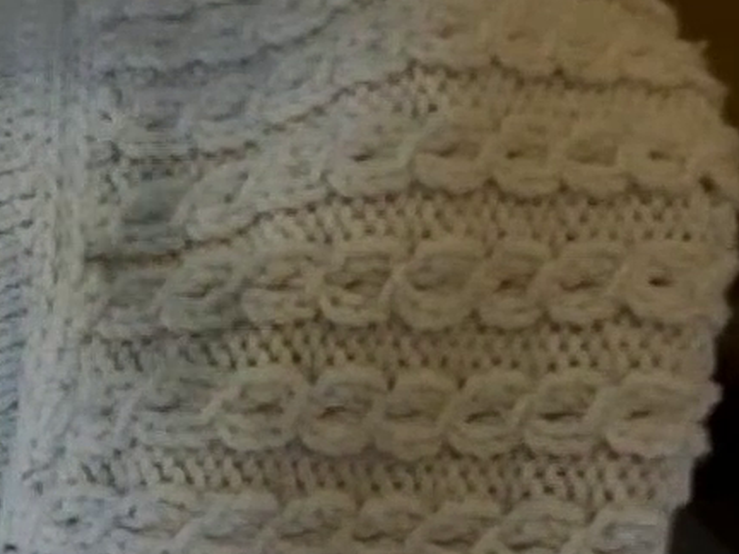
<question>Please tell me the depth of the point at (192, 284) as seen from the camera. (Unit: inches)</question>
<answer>10.1 inches</answer>
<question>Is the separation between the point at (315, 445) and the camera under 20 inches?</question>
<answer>Yes</answer>
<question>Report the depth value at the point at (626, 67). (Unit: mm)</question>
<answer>278 millimeters</answer>
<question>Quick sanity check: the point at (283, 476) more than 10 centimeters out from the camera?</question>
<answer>Yes</answer>
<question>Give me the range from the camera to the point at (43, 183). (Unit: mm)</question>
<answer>265 millimeters</answer>
